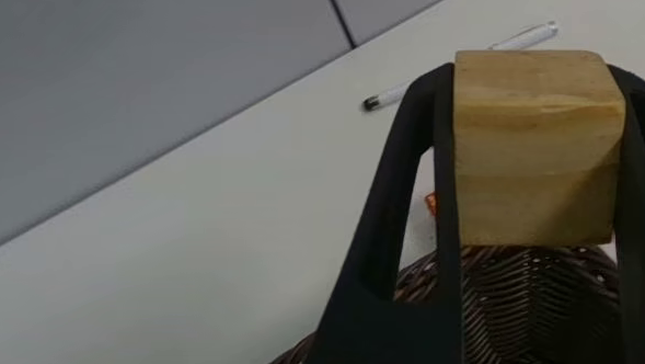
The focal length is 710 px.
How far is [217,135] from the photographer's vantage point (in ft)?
1.625

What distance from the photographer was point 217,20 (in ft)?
1.368

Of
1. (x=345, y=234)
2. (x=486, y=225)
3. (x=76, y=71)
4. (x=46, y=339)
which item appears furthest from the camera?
(x=46, y=339)

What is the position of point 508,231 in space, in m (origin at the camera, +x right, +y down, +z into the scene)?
(0.030, 0.008, 0.110)

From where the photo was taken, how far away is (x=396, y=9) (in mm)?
474

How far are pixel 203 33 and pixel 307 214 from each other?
0.412 ft

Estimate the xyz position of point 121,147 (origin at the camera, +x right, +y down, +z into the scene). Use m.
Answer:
(-0.123, -0.023, 0.477)

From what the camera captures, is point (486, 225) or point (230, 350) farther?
point (230, 350)

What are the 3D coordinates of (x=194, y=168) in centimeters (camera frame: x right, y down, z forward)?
(-8.1, -1.0, 49.1)

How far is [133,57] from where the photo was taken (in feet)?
1.368

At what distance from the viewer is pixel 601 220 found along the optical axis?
0.106 m

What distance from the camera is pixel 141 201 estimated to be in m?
0.493

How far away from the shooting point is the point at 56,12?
37.0 centimetres

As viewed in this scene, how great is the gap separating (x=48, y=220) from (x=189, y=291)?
0.117 meters

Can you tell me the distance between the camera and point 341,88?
1.575ft

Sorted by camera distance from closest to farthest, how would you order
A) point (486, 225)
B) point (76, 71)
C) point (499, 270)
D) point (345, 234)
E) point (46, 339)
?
point (486, 225) < point (499, 270) < point (76, 71) < point (345, 234) < point (46, 339)

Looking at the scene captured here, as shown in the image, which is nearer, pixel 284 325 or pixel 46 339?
pixel 284 325

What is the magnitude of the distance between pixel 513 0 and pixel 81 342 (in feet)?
1.140

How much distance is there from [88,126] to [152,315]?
11.9 centimetres

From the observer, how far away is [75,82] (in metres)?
0.416

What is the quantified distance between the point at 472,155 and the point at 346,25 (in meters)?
0.376

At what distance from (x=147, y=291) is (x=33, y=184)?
0.314 ft

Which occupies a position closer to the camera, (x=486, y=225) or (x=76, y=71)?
(x=486, y=225)
